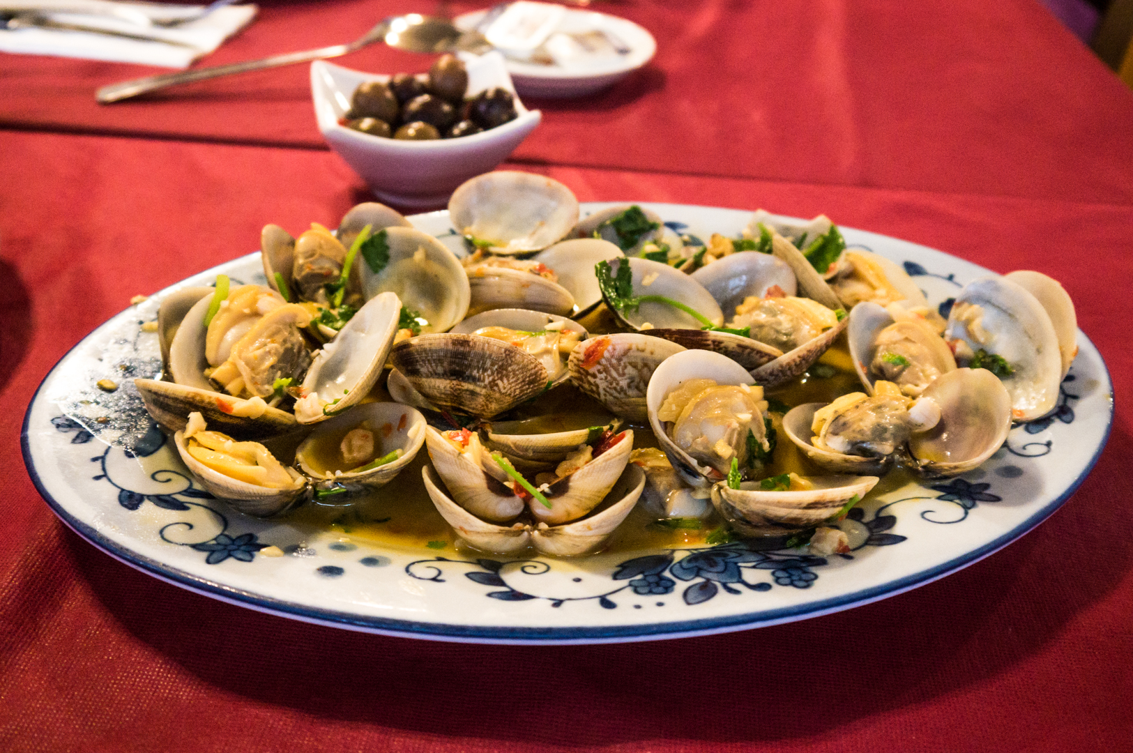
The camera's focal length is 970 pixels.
From the image, the width of the white bowl at column 408, row 156 is estimated at 8.3 cm.
Along its longest axis, the bowl of olives at column 422, row 125 measures 9.1 cm.
Comparing the bowl of olives at column 422, row 125 and the clam at column 542, row 533, the more distant object is the bowl of olives.
As the crow flies, the metal spoon at column 383, row 31 to the oval ceramic platter at column 530, row 592 is 42.0 cm.
The distance of the clam at column 542, row 533 from the bowl of olives at column 422, row 125 is about 21.2 cm.
The true length of the metal spoon at column 383, row 31, not its pixel size, is 21.2 cm.
